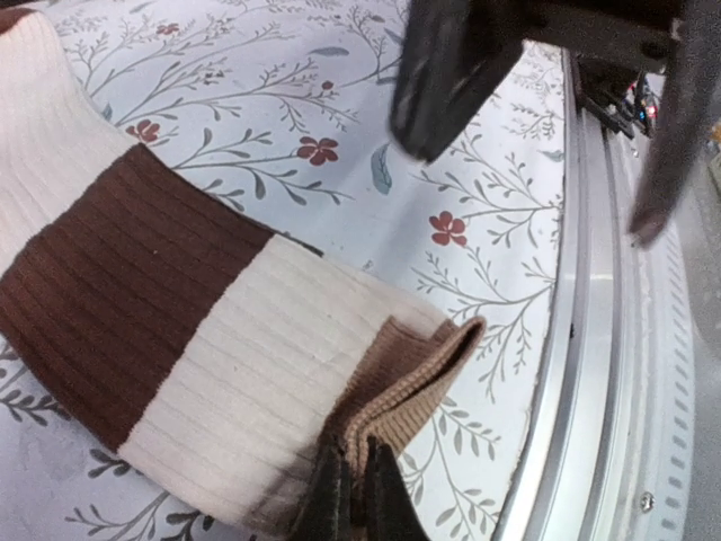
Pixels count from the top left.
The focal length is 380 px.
end effector to the tan cuff at [411, 378] axial (cm) = 1.0
finger alignment to the tan cuff at [411, 378] (cm; count right and down as positive) = [1.3, -2.1]
